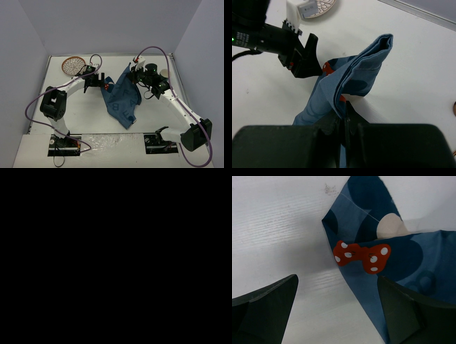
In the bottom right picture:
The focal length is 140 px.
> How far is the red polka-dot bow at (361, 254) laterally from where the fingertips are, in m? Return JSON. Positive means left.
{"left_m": -0.032}
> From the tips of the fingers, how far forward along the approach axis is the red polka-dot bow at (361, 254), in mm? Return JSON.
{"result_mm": 46}
